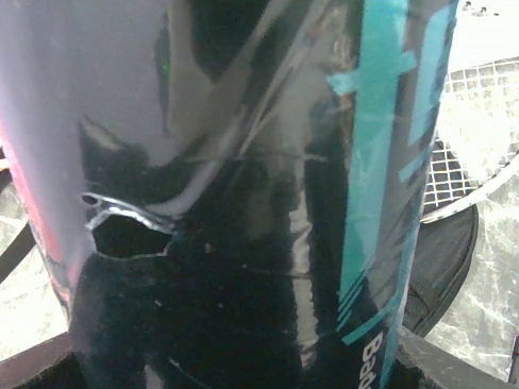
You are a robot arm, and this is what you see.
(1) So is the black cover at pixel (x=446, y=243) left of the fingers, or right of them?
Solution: right
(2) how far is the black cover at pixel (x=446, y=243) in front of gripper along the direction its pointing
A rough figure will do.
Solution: approximately 0.10m
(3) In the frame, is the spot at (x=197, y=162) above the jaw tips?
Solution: yes
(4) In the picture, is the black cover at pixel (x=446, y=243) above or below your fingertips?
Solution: above
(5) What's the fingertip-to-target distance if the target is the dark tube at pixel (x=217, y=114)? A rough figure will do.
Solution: approximately 0.10m
